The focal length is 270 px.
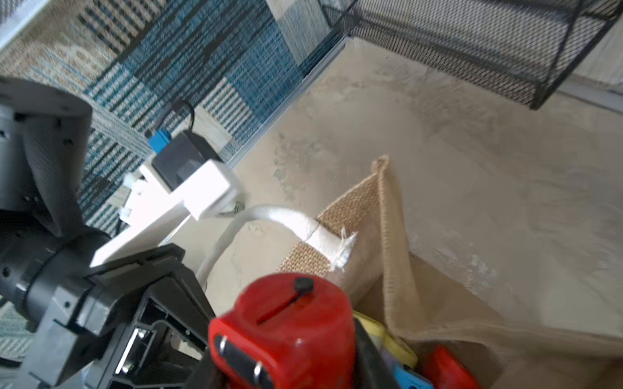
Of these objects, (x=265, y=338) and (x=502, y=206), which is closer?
(x=265, y=338)

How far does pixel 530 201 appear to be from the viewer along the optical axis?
341 mm

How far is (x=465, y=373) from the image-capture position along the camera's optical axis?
0.852 ft

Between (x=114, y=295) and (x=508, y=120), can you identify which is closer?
(x=114, y=295)

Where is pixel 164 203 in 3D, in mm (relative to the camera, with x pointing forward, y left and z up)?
(155, 88, -5)

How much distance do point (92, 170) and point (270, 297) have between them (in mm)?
536

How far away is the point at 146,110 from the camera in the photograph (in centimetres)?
45.0

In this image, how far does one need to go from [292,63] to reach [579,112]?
0.469 metres

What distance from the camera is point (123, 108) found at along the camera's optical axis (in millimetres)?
425

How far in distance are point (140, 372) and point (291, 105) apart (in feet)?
1.588

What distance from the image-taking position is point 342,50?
0.556m

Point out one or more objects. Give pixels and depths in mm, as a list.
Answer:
- red flashlight [285,342]: 60 mm

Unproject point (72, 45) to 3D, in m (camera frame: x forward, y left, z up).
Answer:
(0.342, 0.332, 0.193)

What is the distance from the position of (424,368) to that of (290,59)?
1.798ft

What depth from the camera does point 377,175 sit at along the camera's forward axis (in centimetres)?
16.1

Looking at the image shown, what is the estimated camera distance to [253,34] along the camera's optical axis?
49.7 cm

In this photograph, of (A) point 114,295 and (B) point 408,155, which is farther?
(B) point 408,155

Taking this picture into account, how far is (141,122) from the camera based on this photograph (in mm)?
456
